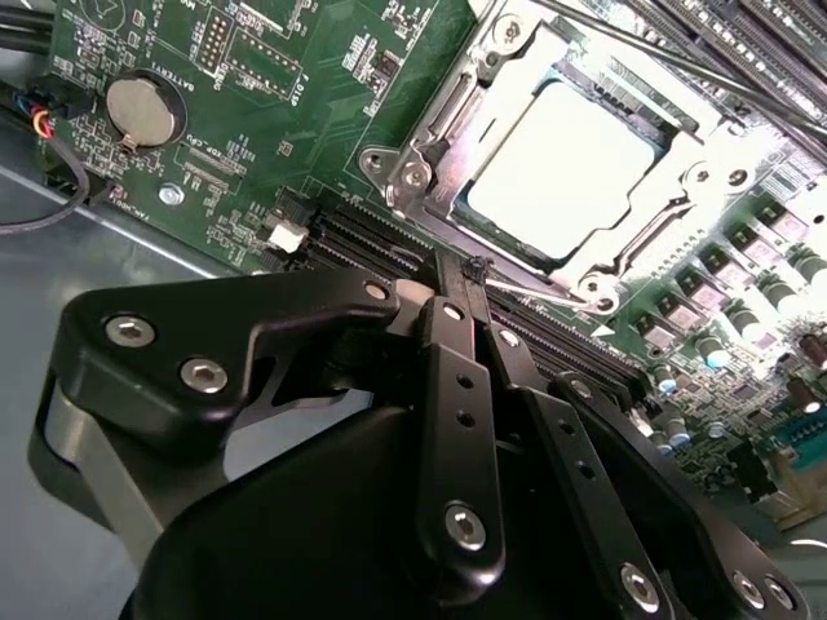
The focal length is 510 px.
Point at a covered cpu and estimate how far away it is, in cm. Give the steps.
Pixel: (575, 168)
Edge pixels: (518, 240), (610, 115)
Size in pixels = sqrt((610 - 518)^2 + (240 - 115)^2) = 155 px
Real size ≈ 4.3 cm
Distance from the camera = focal length * real size / size in pixels = 510 * 4.3 / 155 = 14.1 cm
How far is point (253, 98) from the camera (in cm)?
15.0
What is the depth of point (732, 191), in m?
0.153
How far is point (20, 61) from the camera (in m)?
0.163
